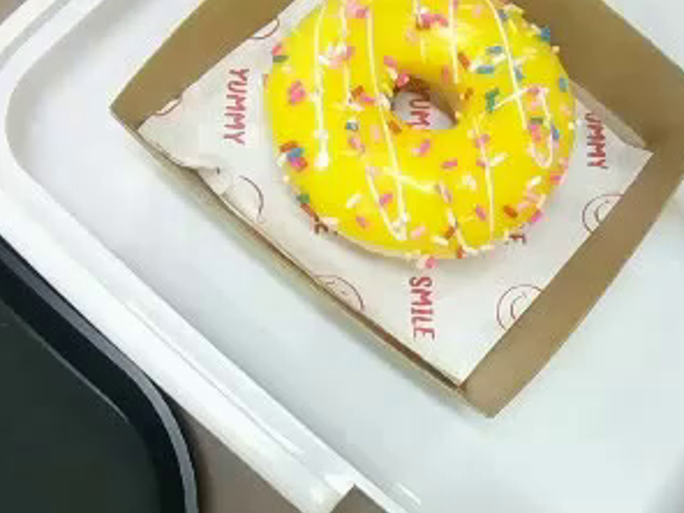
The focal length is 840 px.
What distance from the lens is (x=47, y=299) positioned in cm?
24.0

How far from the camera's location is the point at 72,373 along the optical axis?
0.25m

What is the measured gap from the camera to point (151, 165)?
0.26m

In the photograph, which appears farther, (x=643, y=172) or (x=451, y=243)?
(x=643, y=172)

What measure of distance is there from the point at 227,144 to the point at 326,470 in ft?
0.33

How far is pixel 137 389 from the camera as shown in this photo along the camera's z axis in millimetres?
238

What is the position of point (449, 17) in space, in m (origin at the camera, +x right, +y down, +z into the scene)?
(0.031, -0.071, 0.240)

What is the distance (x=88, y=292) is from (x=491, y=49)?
135mm

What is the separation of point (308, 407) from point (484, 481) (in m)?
0.06

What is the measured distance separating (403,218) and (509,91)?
49 mm

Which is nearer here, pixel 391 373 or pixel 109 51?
pixel 391 373

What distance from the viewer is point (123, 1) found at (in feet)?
0.86

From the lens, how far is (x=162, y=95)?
24.8 cm

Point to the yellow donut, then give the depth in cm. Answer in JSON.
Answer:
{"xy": [417, 119], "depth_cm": 24.9}

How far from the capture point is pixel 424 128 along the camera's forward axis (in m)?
0.23

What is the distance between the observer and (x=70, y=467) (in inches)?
9.38

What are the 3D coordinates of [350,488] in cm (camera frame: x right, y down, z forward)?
(0.2, 6.3, 22.3)
